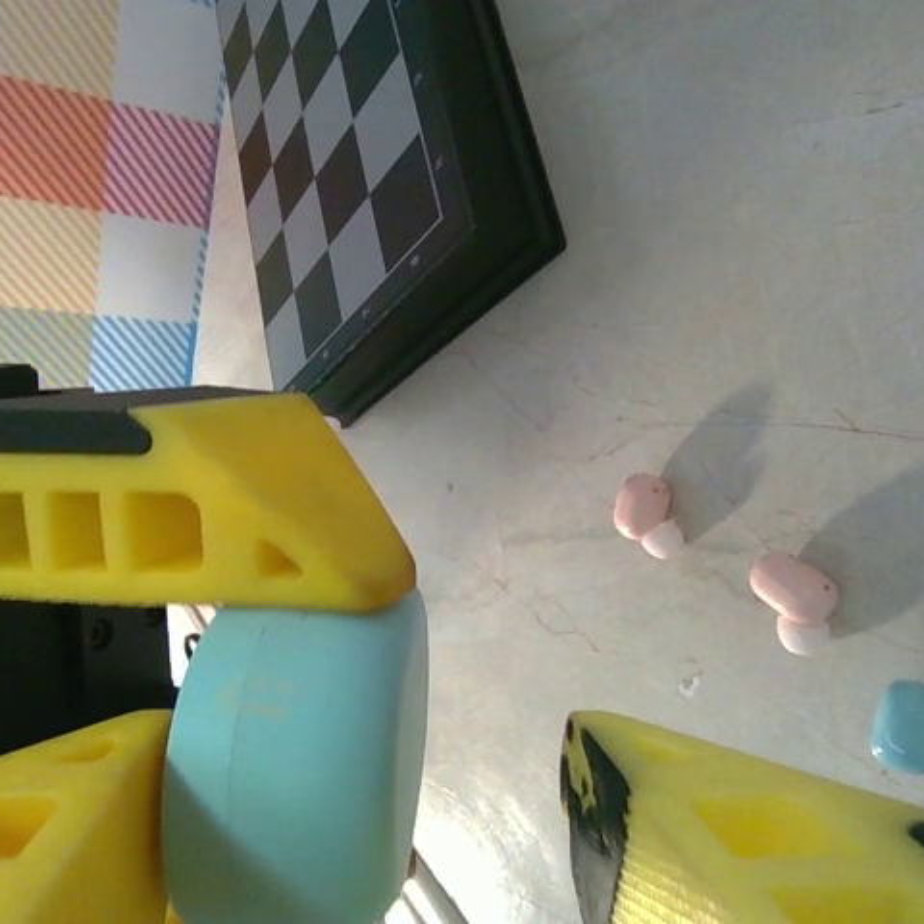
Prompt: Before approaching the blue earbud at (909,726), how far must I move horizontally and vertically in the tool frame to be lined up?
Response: 12.4 centimetres to the right / 5.8 centimetres down

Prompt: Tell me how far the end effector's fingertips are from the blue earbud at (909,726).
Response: ~15.0 centimetres

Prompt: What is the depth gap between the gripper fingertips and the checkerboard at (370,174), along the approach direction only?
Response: ~27.6 centimetres

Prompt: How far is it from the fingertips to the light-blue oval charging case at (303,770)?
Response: ~1.6 centimetres

